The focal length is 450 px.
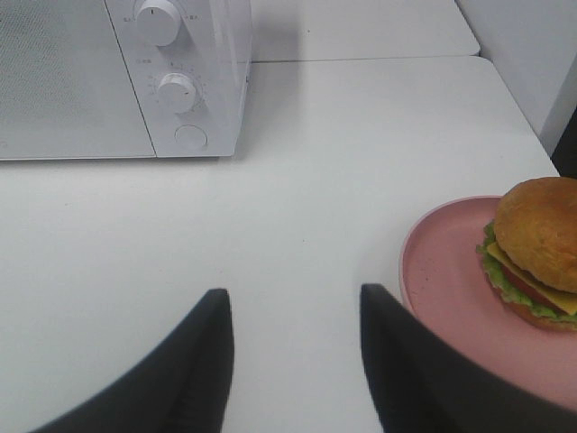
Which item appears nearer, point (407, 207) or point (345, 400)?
point (345, 400)

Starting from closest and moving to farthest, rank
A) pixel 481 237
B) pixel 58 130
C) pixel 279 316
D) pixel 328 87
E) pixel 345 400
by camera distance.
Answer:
pixel 345 400 → pixel 279 316 → pixel 481 237 → pixel 58 130 → pixel 328 87

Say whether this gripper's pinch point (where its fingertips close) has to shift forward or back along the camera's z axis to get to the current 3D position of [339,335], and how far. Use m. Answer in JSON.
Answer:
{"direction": "forward", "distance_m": 0.263}

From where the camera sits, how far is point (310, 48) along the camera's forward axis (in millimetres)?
720

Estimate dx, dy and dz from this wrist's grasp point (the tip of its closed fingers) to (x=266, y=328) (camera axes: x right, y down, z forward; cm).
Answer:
(-1.9, 8.0, 27.0)

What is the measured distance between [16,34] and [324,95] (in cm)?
36.8

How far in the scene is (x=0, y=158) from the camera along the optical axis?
1.756 ft

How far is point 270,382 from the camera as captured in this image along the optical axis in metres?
0.359

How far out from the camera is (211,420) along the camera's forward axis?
0.093 m

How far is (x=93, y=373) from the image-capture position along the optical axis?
369 mm

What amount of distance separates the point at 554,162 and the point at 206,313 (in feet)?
1.835

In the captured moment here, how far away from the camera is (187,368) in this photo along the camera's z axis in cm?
7.9

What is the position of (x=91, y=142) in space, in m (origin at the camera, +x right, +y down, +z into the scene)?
(-0.223, -0.066, 0.514)

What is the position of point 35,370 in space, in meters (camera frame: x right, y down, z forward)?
(-0.207, 0.139, 0.373)

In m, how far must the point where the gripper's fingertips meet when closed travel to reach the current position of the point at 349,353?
0.273

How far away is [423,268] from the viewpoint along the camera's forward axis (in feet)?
1.378

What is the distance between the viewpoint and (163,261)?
0.445m

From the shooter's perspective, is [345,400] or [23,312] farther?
[23,312]

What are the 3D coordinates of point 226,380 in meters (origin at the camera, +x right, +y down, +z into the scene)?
(-0.015, 0.043, 0.108)

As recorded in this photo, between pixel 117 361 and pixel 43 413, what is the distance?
62 millimetres

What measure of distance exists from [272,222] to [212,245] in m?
0.067

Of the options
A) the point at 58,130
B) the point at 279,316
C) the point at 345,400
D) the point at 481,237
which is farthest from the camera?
the point at 58,130

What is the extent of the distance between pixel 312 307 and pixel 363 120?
0.283 metres

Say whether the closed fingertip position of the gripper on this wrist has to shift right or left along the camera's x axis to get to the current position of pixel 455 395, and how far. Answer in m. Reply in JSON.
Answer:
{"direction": "right", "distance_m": 0.025}

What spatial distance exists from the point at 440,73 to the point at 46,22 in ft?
1.651

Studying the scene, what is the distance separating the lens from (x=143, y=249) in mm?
456

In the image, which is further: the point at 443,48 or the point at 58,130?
the point at 443,48
